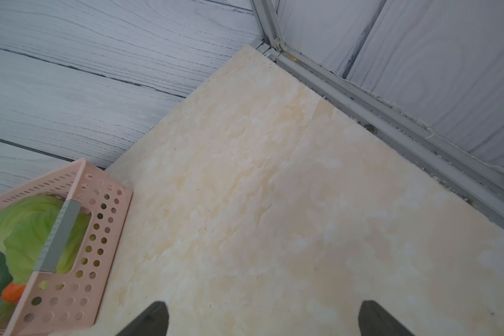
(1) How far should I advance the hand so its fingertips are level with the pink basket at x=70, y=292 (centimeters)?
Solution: 9.2 cm
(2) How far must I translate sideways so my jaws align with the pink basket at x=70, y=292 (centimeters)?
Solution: 22.4 cm left
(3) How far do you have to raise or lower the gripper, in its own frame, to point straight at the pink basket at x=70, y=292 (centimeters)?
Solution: 12.0 cm down
